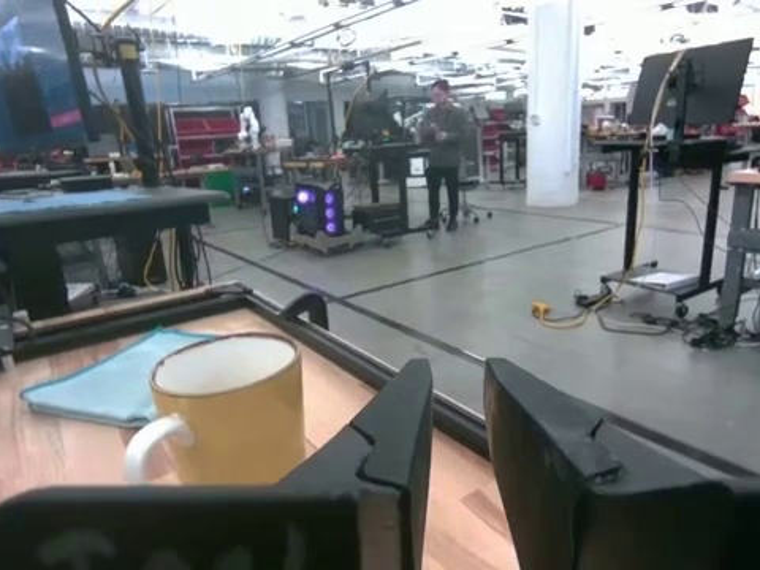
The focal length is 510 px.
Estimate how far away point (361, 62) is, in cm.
541.0
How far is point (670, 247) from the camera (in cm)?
388.3
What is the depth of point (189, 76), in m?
5.077
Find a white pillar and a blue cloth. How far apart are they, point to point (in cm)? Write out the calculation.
White pillar: pixel (554, 81), depth ≈ 495.7 cm
Blue cloth: pixel (100, 395), depth ≈ 53.5 cm
Offset across the image ≈ 275.1 cm
Depth offset = 495.7 − 53.5 = 442.2 cm
Distance = √(offset across the image² + depth offset²) = √(275.1² + 442.2²) = 520.8 cm
